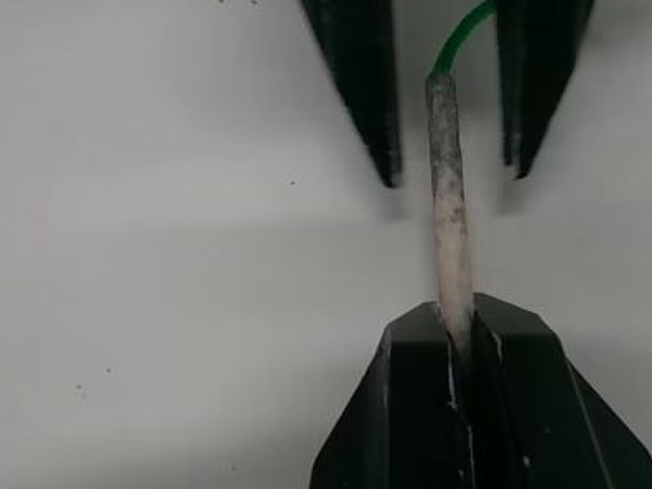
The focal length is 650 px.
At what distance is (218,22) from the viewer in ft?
0.40

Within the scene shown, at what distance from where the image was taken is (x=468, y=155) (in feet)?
0.35

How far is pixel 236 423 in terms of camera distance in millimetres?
98

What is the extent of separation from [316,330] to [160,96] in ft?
0.17

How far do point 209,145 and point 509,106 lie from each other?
0.171 ft

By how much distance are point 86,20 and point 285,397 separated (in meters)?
0.08

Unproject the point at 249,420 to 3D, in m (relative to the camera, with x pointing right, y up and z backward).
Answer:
(-0.011, -0.027, -0.098)

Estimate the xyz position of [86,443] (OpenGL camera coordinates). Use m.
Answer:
(-0.036, -0.030, -0.099)

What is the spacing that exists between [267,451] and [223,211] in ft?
0.13

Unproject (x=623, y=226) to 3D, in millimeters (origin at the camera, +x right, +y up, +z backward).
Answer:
(49, 3, -104)

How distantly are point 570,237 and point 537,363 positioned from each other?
0.04m

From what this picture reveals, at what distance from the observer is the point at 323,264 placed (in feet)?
0.34

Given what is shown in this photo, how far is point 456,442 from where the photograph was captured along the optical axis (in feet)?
0.21

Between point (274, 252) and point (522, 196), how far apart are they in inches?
1.65

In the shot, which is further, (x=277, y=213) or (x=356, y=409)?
(x=277, y=213)

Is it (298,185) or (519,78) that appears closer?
(519,78)

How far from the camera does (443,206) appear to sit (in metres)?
0.10

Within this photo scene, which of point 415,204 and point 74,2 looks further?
point 74,2

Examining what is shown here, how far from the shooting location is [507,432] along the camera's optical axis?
0.07 meters

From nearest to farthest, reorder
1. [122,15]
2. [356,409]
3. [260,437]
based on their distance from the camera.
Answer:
[356,409] < [260,437] < [122,15]

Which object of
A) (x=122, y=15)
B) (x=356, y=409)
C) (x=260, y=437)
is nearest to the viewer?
(x=356, y=409)

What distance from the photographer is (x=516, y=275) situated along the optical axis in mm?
101

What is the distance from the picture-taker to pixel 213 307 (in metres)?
0.10
